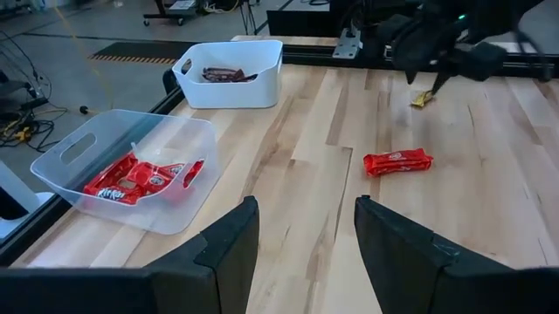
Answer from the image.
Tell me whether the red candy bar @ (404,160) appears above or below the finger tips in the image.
above
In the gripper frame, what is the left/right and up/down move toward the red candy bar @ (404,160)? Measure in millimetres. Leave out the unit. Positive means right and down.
[157, 78]
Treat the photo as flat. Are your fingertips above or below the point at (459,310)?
above
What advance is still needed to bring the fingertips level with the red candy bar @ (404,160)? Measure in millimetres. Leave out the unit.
266
